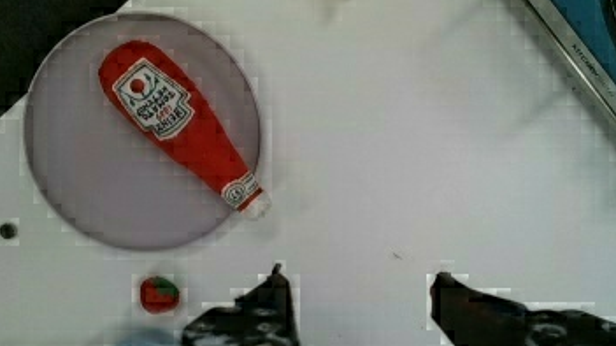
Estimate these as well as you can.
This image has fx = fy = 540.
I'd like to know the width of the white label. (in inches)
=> 2.0 in
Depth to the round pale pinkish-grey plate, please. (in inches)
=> 23.0 in
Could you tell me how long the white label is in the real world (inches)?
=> 3.0 in
